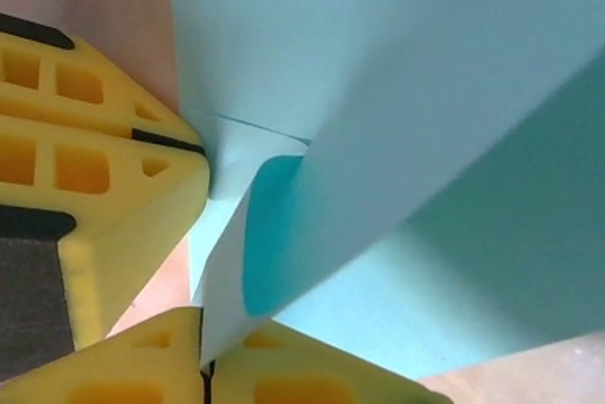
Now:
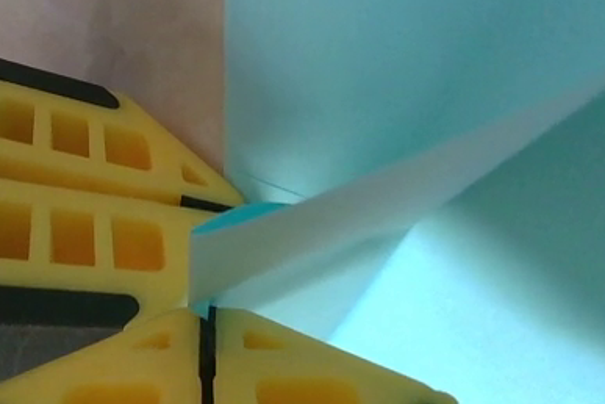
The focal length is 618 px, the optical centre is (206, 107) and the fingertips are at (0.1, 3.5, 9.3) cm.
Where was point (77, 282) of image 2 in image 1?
[12, 198]
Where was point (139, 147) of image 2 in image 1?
[92, 84]
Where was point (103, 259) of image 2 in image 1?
[43, 180]
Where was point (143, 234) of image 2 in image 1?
[88, 161]
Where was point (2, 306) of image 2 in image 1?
out of view
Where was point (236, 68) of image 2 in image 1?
out of view
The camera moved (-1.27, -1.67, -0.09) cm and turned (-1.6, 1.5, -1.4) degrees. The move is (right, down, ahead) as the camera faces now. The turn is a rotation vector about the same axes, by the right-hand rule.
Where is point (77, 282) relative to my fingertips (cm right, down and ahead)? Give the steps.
Match in image 1: (12, 198)
Lens distortion: small
Corrected for the turn = (12, 198) rotated by (1.6, -1.5, 1.4) degrees = (-7, 176)
Disparity in y = 176 - 282 = -106 px
Pixels from centre = 176 - 107 = 69 px
Depth = (focal length · move down - pixels from centre · move ahead) / disparity = (618 · (-1.67) - 69 · (-0.09)) / (-106) = (-1032.06 - (-6.21)) / (-106) = -1025.85 / (-106) = 9.7 cm
Right of the camera = (x - centre x) · depth / focal length = (77 - 206) · 9.7 / 618 = -2.0 cm
Down from the camera = (y - centre y) · depth / focal length = (282 - 107) · 9.7 / 618 = 2.7 cm
From the fingertips = (right, down, depth) - fingertips = (-2.0, 2.7, 9.7) - (0.1, 3.5, 9.3) = (-2.1, -0.8, 0.4) cm
Between the fingers? maybe
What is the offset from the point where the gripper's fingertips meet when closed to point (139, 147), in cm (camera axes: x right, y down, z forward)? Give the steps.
Match in image 1: (92, 84)
Lens distortion: small
Corrected for the turn = (92, 84) rotated by (1.6, -1.5, 1.4) degrees = (76, 64)
Disparity in y = 64 - 147 = -83 px
Pixels from centre = 64 - 107 = -43 px
Depth = (focal length · move down - pixels from centre · move ahead) / disparity = (618 · (-1.67) - (-43) · (-0.09)) / (-83) = (-1032.06 - 3.87) / (-83) = -1035.93 / (-83) = 12.5 cm
Right of the camera = (x - centre x) · depth / focal length = (139 - 206) · 12.5 / 618 = -1.4 cm
Down from the camera = (y - centre y) · depth / focal length = (147 - 107) · 12.5 / 618 = 0.8 cm
From the fingertips = (right, down, depth) - fingertips = (-1.4, 0.8, 12.5) - (0.1, 3.5, 9.3) = (-1.5, -2.7, 3.2) cm
Between the fingers? no
